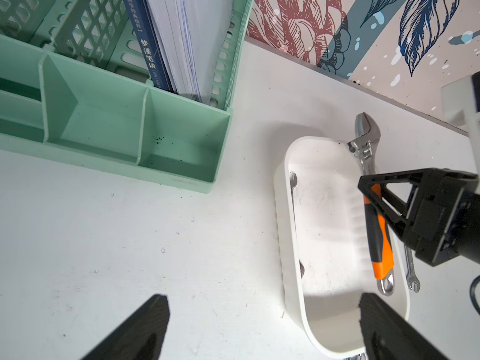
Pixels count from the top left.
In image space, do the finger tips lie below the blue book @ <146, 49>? Yes.
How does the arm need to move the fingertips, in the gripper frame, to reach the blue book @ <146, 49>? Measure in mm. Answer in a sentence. Reaching the blue book @ <146, 49> means the fingers travel 98 mm to the left, 102 mm up and 139 mm forward.
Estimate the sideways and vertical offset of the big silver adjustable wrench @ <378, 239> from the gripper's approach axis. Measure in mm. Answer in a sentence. The in-plane displacement from the gripper axis to the big silver adjustable wrench @ <378, 239> amounts to 127 mm to the right and 71 mm down.
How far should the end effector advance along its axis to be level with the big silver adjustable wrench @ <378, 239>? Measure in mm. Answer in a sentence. Ignoring sideways offset, the big silver adjustable wrench @ <378, 239> is ahead of the fingertips along the gripper's axis by 121 mm.
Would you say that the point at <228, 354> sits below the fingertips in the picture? Yes.
